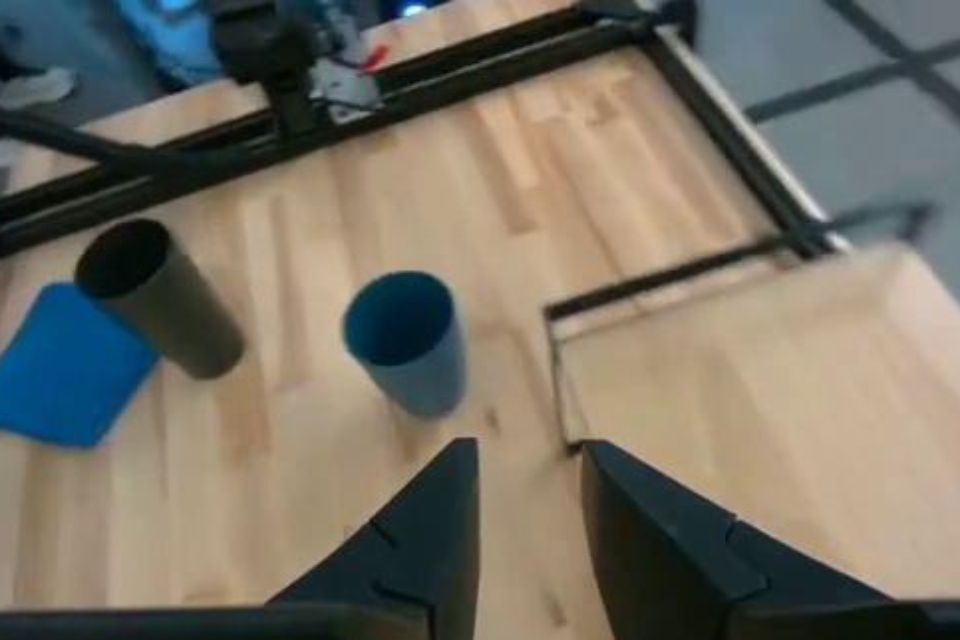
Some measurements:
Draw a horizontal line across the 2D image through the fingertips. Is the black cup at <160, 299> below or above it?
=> above
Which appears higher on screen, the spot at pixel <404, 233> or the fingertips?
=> the spot at pixel <404, 233>
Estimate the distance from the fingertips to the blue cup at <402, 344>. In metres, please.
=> 0.401
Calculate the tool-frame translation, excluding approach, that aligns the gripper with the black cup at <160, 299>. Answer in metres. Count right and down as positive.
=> [-0.239, 0.066]
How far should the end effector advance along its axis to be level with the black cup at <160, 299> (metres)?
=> 0.345
